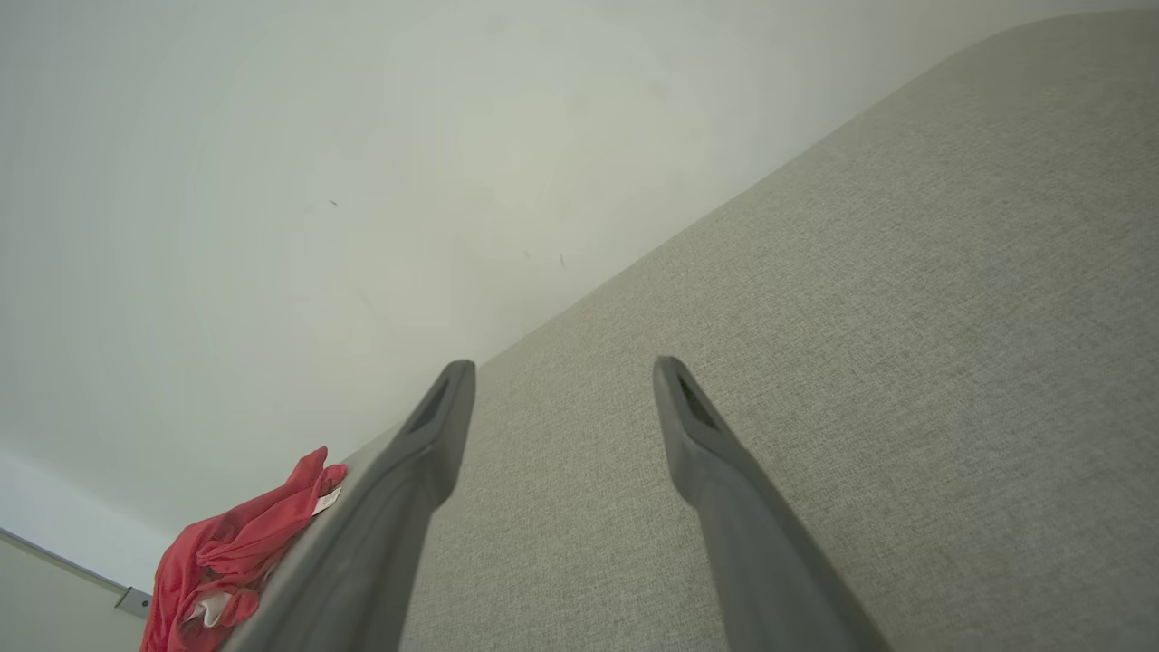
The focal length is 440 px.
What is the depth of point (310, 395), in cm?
74.7
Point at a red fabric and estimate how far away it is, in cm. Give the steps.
Position in the image: (223, 553)
Edge pixels: (194, 523), (266, 571)
Apparent size = √((266 − 194)² + (571 − 523)²) = 87 px
True size ≈ 9.0 cm
Depth = focal length × true size / apparent size = 440 × 9.0 / 87 = 45.5 cm
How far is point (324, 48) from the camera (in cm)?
47.8
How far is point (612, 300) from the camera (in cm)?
40.4
